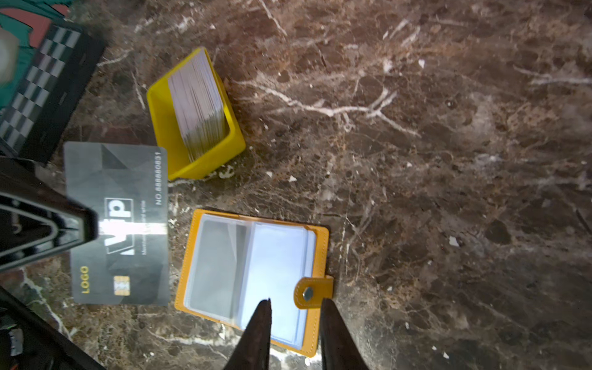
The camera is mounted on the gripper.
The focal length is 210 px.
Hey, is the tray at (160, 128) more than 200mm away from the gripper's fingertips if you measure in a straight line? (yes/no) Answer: Yes
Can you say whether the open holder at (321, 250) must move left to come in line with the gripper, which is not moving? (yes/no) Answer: Yes
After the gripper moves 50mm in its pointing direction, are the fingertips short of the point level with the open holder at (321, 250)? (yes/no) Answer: Yes
